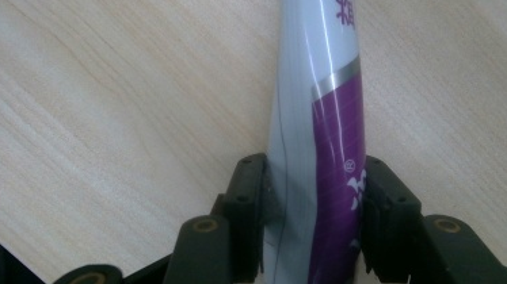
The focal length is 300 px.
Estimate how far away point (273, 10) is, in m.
0.11
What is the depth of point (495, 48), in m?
0.11
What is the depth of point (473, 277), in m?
0.05
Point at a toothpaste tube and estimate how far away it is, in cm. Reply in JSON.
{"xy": [317, 173], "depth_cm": 7.7}
